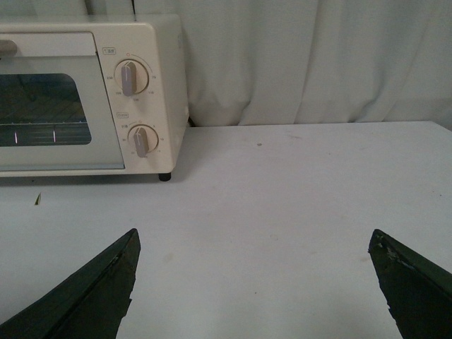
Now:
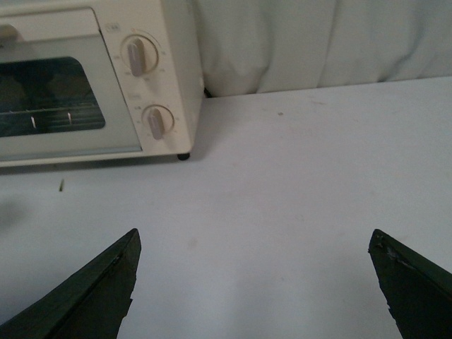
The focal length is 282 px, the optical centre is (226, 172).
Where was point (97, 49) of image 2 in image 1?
[92, 69]
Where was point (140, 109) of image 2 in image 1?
[127, 127]
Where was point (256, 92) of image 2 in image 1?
[237, 124]
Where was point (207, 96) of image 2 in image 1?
[190, 125]
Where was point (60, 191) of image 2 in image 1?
[36, 204]
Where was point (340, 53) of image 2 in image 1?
[315, 94]
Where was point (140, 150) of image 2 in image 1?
[123, 167]
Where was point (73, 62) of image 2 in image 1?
[67, 79]
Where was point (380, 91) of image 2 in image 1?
[350, 130]
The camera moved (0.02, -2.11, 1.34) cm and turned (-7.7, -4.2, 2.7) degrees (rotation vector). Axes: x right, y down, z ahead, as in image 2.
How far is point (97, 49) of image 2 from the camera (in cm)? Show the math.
Same point in image 1: (92, 69)
Lens distortion: small
With the camera's turn undone = (92, 69) rotated by (7.7, 4.2, -2.7) degrees = (104, 34)
Shift in y = 34 - 49 = -15 px
Pixels from centre = 34 - 172 = -138 px
Depth = (focal length * move down - pixels from centre * move ahead) / shift = (282 * (-2.11) - (-138) * 1.34) / (-15) = (-595.02 - (-184.92)) / (-15) = -410.1 / (-15) = 27.3 cm
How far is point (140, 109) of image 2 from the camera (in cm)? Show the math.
Same point in image 1: (127, 127)
Lens distortion: small
With the camera's turn undone = (127, 127) rotated by (7.7, 4.2, -2.7) degrees = (144, 93)
Shift in y = 93 - 109 = -16 px
Pixels from centre = 93 - 172 = -79 px
Depth = (focal length * move down - pixels from centre * move ahead) / shift = (282 * (-2.11) - (-79) * 1.34) / (-16) = (-595.02 - (-105.86)) / (-16) = -489.16 / (-16) = 30.6 cm
